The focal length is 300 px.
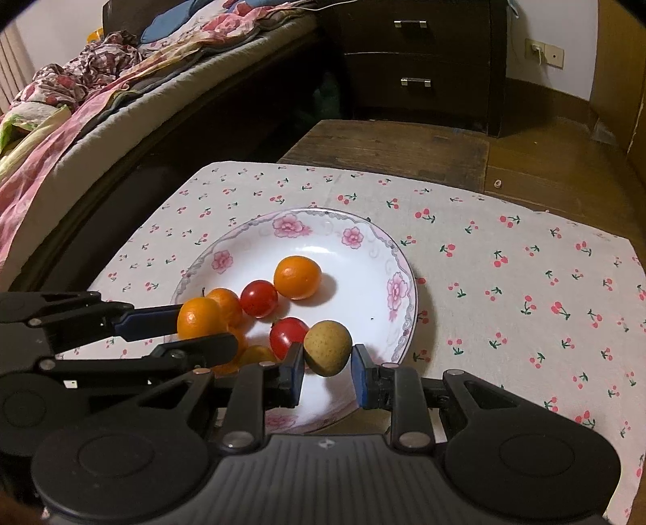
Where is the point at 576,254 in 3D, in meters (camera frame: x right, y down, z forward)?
(0.227, -0.024, 0.201)

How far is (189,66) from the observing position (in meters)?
0.41

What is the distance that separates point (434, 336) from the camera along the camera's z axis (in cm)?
20.1

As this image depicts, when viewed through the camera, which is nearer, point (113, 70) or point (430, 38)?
point (430, 38)

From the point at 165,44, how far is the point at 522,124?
4.722ft

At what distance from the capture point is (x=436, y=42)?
61.4 centimetres

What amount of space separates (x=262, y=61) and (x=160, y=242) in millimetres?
516

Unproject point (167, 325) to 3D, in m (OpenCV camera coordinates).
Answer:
(-0.098, 0.028, 0.168)

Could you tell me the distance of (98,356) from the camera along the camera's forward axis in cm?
24.1

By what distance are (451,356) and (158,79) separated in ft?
1.88

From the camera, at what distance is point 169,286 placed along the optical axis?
0.28m

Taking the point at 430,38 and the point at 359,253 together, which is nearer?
the point at 359,253

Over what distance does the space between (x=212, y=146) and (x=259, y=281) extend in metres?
0.41

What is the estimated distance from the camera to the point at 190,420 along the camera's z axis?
0.196ft

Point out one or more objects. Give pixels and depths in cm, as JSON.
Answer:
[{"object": "small yellow-brown fruit", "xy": [327, 347], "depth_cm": 14.1}, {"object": "dark drawer chest", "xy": [420, 60], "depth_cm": 68.5}, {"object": "bed", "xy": [101, 101], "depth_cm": 30.7}, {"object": "cherry-print cloth", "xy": [525, 282], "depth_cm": 20.4}, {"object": "white floral plate", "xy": [363, 242], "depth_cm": 23.3}]

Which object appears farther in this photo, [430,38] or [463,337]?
[430,38]

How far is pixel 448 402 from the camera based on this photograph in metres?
0.08

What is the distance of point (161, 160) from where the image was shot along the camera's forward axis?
0.41 m
